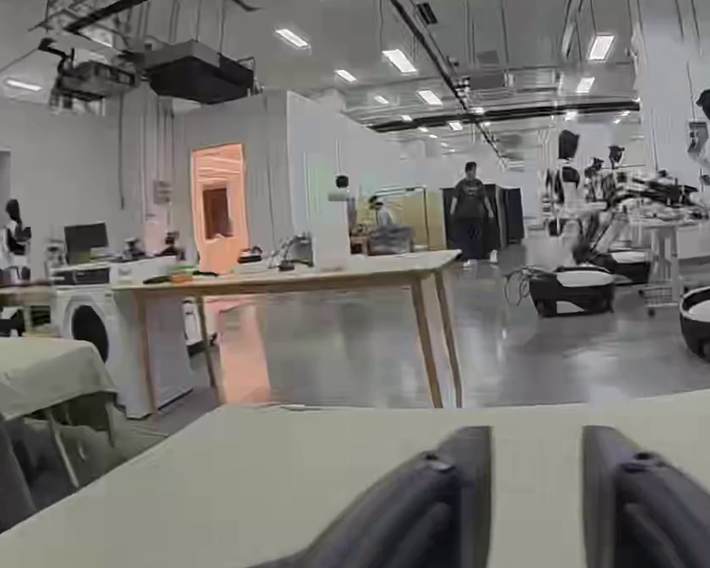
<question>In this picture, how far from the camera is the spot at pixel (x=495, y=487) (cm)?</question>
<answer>approx. 78.8 cm</answer>
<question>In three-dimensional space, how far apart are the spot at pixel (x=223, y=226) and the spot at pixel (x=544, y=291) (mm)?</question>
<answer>approx. 5789 mm</answer>
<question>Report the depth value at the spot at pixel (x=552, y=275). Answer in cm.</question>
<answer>approx. 361.2 cm</answer>
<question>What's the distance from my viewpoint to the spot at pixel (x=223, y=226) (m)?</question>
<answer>approx. 7.964 m</answer>
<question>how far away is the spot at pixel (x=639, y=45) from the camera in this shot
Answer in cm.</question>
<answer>approx. 473.0 cm</answer>
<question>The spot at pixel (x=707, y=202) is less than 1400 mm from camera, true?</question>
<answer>nope</answer>
